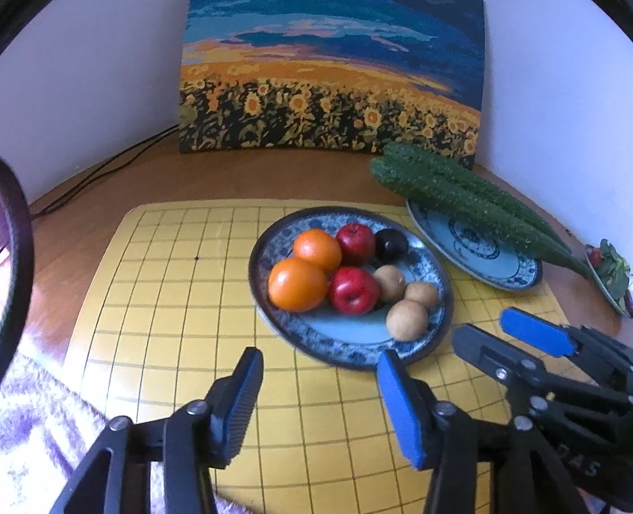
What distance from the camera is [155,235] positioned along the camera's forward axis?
0.692 ft

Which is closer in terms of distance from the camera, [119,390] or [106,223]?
[119,390]

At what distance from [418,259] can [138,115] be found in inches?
17.27

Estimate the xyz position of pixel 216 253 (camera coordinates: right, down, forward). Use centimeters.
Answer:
(-7.7, -0.3, 20.5)

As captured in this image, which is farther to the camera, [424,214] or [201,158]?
[201,158]

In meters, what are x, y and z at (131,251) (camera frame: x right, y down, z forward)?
(-0.155, -0.009, 0.195)

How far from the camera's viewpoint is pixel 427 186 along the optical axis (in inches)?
9.33

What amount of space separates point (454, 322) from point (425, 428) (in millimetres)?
146

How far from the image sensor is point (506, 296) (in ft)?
0.713

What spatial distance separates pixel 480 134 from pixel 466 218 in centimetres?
36.4

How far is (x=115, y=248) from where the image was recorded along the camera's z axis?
195 mm

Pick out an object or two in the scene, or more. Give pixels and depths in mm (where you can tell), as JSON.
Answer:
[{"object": "blue patterned plate", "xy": [330, 352], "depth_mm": 150}, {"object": "dark plum", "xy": [392, 245], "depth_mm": 203}, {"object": "purple cloth", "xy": [16, 426]}, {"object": "sunflower painting", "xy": [330, 76], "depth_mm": 329}, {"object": "yellow grid mat", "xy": [159, 291], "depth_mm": 173}]

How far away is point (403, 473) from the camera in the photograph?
10.9 cm

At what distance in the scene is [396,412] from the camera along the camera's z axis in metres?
0.081

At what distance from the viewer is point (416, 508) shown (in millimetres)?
93

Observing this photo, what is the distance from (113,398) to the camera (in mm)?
113

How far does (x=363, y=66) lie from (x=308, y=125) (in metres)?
0.127

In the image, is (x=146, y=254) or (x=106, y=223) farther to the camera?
(x=106, y=223)
